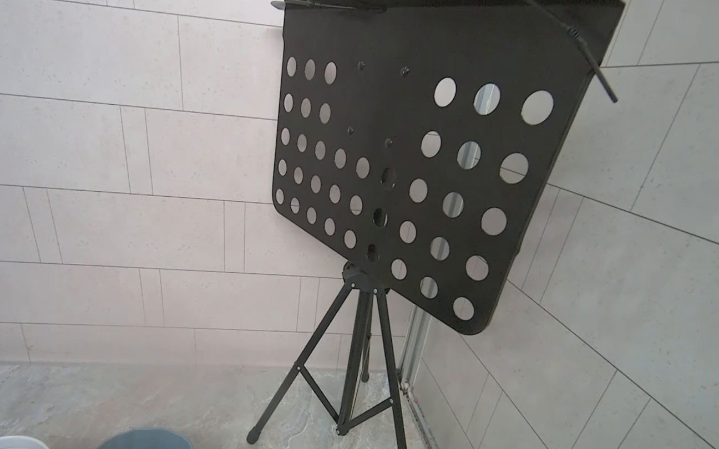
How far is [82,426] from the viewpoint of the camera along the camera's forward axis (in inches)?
20.23

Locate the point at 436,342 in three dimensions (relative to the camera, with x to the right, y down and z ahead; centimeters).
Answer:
(14.7, 22.0, 72.9)

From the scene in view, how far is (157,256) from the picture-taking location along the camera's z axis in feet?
2.108

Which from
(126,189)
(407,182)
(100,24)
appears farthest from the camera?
(126,189)

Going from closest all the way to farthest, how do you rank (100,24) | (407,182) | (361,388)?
1. (407,182)
2. (100,24)
3. (361,388)

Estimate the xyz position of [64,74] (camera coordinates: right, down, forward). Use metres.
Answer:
(-0.445, -0.209, 0.542)

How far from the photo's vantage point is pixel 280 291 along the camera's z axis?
71.5cm

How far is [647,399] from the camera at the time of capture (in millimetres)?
366

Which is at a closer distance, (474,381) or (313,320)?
(474,381)

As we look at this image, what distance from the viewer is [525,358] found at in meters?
0.513

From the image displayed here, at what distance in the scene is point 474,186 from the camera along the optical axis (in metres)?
0.368

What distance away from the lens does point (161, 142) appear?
1.956 ft

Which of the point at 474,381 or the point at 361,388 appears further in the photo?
the point at 361,388

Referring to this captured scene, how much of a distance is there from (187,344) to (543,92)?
27.39 inches

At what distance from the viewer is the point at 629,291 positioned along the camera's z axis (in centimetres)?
40.1

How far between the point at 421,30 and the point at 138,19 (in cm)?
42.2

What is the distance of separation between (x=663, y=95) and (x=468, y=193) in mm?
195

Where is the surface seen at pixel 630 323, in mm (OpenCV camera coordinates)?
(261, 94, 394)

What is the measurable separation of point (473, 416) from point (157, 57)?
0.719 metres

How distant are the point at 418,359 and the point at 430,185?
0.489 m

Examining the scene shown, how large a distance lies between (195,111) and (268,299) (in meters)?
0.339

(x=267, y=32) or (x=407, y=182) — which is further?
(x=267, y=32)

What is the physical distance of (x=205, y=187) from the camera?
2.069 feet
